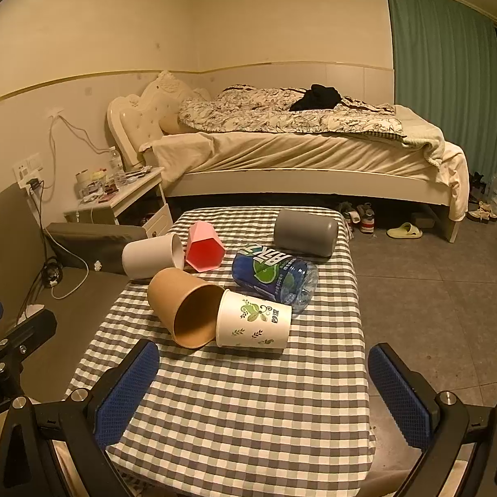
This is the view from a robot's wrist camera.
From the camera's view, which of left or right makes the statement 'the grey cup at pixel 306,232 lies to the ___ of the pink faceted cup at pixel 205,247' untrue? left
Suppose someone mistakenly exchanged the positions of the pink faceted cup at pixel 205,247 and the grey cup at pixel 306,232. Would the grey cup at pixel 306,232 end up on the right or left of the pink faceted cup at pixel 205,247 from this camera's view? left
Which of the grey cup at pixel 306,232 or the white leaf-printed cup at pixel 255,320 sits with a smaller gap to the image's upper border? the grey cup
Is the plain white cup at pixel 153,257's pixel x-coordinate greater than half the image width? no
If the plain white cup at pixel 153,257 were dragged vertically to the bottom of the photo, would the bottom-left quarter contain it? yes
